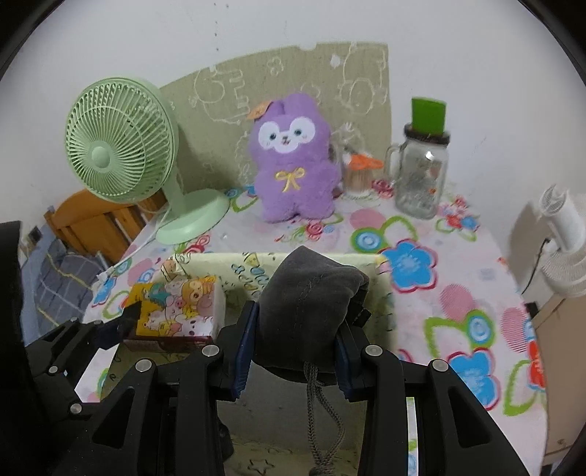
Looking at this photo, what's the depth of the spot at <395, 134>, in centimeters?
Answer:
Estimated at 35.7 centimeters.
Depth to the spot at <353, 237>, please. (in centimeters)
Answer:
Estimated at 31.7 centimeters.
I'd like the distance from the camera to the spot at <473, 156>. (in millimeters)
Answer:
336 millimeters from the camera.
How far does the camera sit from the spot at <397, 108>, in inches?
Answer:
Around 12.6 inches.
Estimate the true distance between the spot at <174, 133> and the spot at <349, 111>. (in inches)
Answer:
approx 11.7 inches
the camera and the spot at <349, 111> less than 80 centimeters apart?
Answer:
yes
